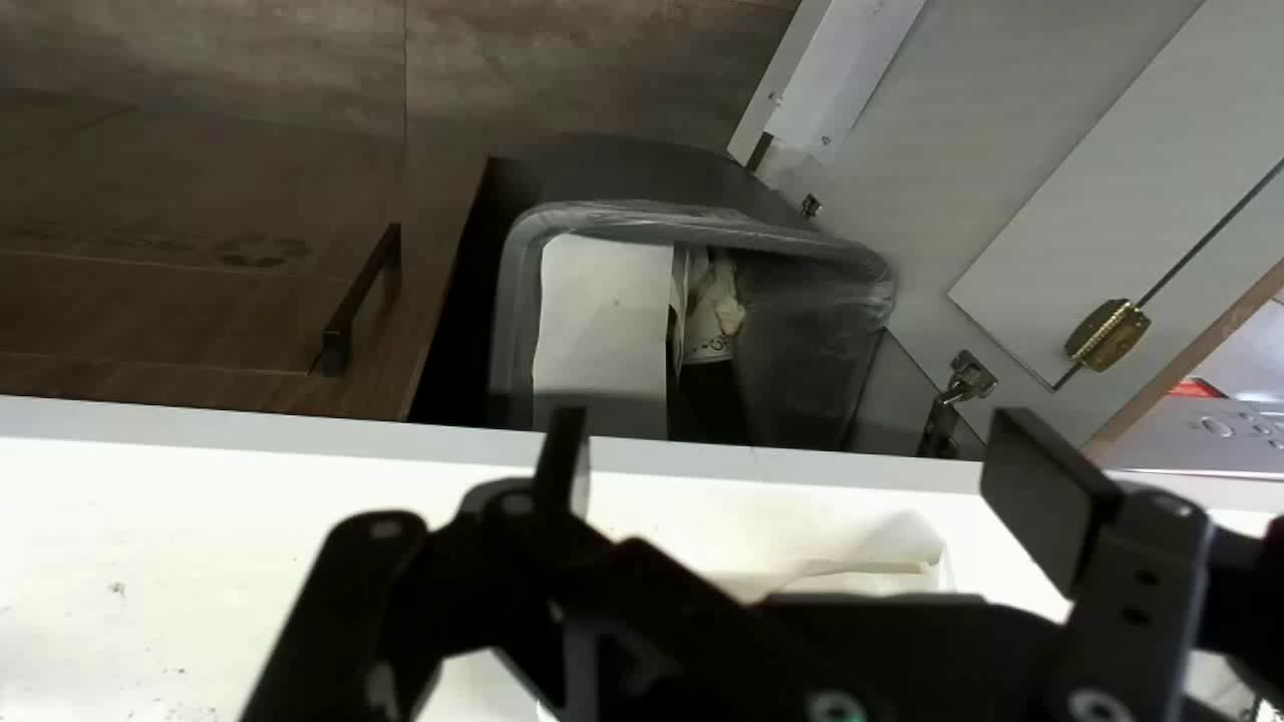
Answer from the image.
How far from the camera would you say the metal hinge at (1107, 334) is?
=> Approximately 536 mm.
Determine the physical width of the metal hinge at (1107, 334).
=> My estimate is 37 mm.
